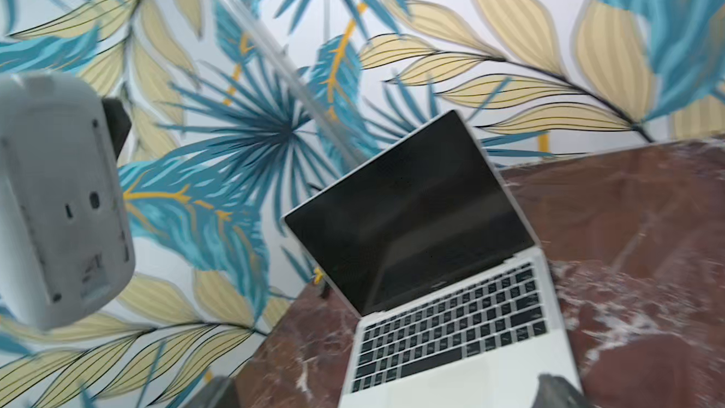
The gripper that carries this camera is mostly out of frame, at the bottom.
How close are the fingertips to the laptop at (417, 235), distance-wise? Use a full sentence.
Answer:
The distance separating the laptop from the fingertips is 42.1 centimetres.
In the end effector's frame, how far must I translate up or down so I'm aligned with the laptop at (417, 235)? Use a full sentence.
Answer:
For the arm to point straight at the laptop at (417, 235), its up/down shift in the tool frame is 19.9 centimetres down.
